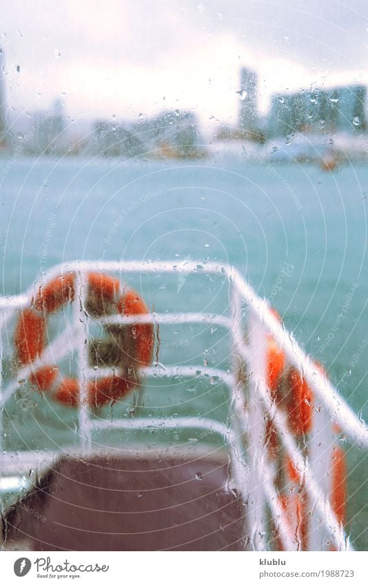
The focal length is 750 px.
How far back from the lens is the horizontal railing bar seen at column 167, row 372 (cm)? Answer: 335 centimeters.
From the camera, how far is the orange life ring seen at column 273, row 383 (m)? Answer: 3.35 meters.
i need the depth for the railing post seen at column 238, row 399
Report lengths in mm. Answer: 3348 millimeters.
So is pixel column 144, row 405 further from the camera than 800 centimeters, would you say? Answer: No.
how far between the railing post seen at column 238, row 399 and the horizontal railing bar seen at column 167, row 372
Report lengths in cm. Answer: 34 centimeters.
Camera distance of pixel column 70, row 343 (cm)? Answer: 332 centimeters.
